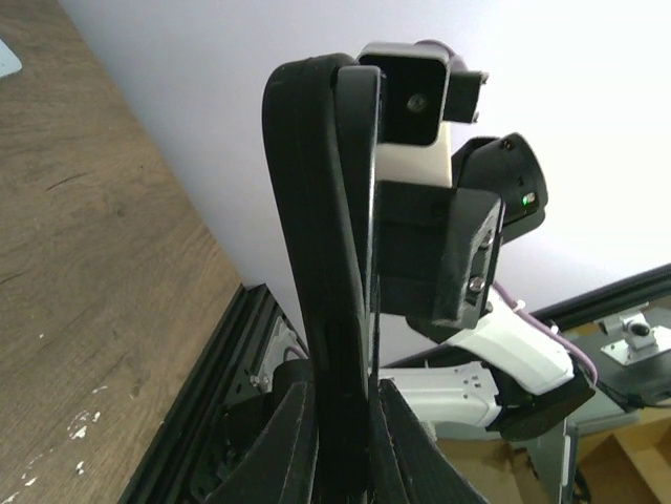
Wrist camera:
<question>Need depth of the surface at (590, 18) from the camera.
1. 109.5 cm
2. 55.4 cm
3. 28.1 cm</question>
<answer>2.</answer>
<question>what depth is the surface at (134, 65) at
1. 28.3 cm
2. 62.0 cm</question>
<answer>2.</answer>
<question>Can you tell how far the surface at (590, 202) is from the camera?
1. 66.2 cm
2. 25.1 cm
3. 40.8 cm
4. 15.5 cm</question>
<answer>1.</answer>
<question>Where along the depth axis is the surface at (463, 190), counting from the camera?
1. 19.3 cm
2. 38.9 cm</question>
<answer>1.</answer>
<question>So how far away from us is the surface at (449, 414) in this picture?
1. 89.5 cm
2. 176.4 cm
3. 45.4 cm</question>
<answer>3.</answer>
<question>For the surface at (653, 248) and the surface at (546, 194), whose distance to the camera is larger?
1. the surface at (653, 248)
2. the surface at (546, 194)</question>
<answer>1.</answer>
